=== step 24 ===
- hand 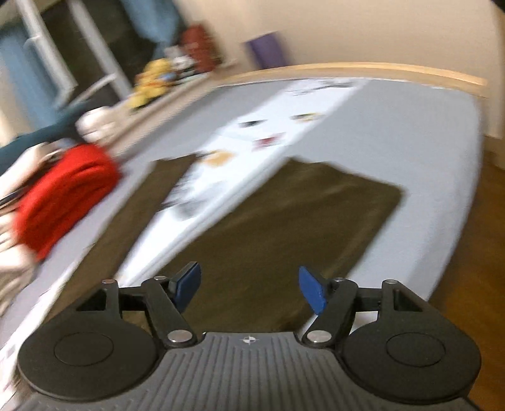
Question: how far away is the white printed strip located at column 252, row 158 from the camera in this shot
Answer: Approx. 51.6 cm.

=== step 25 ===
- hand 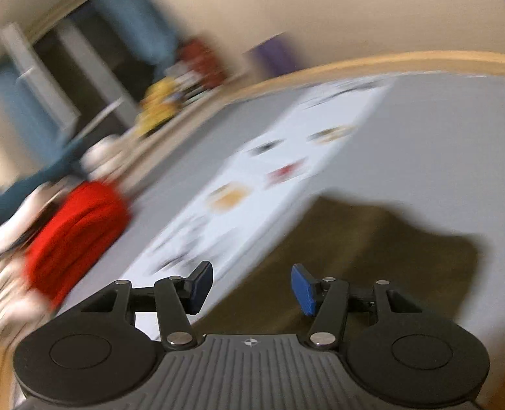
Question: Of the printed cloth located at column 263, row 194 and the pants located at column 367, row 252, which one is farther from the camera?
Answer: The printed cloth.

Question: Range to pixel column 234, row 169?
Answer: Approx. 59.8 cm.

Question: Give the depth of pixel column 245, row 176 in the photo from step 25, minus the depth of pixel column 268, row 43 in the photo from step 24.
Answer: -55.4 cm.

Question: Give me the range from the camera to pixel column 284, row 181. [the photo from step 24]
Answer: Approx. 40.5 cm.

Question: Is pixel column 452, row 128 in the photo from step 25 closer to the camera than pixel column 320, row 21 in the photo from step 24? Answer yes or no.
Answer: Yes.

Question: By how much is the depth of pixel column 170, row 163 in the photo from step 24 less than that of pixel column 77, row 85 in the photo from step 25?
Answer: 84.2 cm.

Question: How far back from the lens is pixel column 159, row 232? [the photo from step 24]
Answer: Approx. 47.6 cm.

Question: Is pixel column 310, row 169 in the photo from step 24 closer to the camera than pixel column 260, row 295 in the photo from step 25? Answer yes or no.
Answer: No.

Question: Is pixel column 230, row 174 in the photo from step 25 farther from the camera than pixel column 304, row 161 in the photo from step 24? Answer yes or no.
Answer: Yes.

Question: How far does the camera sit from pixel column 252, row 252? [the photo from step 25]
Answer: Approx. 35.3 cm.

